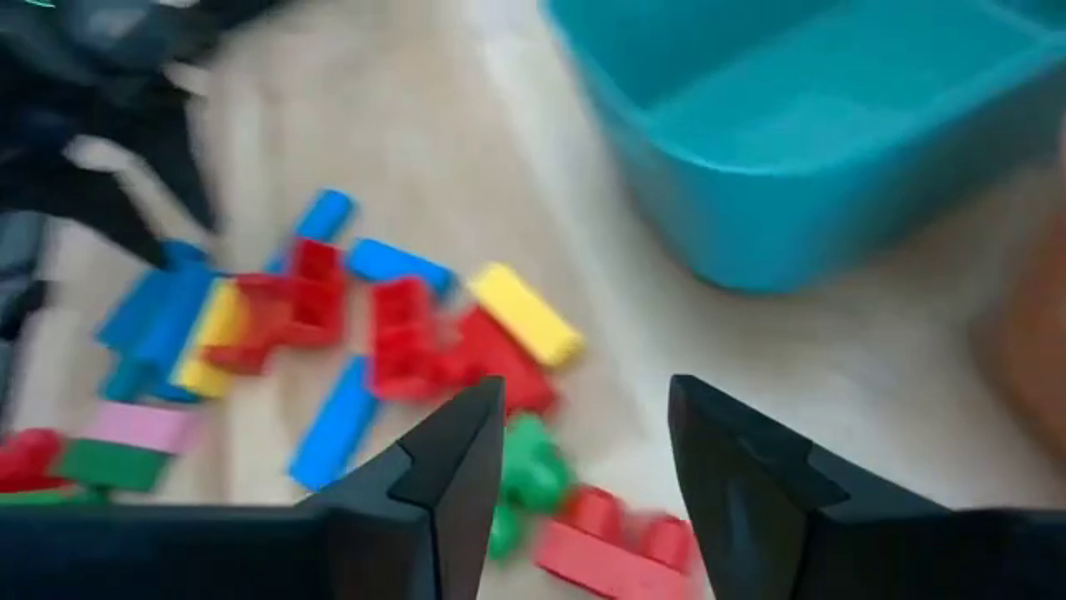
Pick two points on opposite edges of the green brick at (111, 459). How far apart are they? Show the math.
Real size ≈ 2.5 cm
Opposite edges: (107, 486), (114, 443)
Size in the image = √((114 − 107)² + (486 − 443)²) = 44 px
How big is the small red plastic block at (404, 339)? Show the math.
Real size ≈ 6.6 cm
Opposite edges: (404, 279), (404, 399)
Size in the image = 399 − 279 = 120 px
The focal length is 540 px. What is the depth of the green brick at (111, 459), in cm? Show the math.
Distance from the camera = focal length × real size / size in the image = 540 × 2.5 / 44 = 30.7 cm
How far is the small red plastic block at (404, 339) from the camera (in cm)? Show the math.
Distance from the camera = focal length × real size / size in the image = 540 × 6.6 / 120 = 29.7 cm
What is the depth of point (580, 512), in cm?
23.1
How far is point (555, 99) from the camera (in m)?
0.383
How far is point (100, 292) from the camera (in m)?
0.427
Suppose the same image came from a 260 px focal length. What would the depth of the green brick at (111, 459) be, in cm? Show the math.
Distance from the camera = focal length × real size / size in the image = 260 × 2.5 / 44 = 14.8 cm
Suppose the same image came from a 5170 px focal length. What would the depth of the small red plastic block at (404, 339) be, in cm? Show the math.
Distance from the camera = focal length × real size / size in the image = 5170 × 6.6 / 120 = 284.4 cm
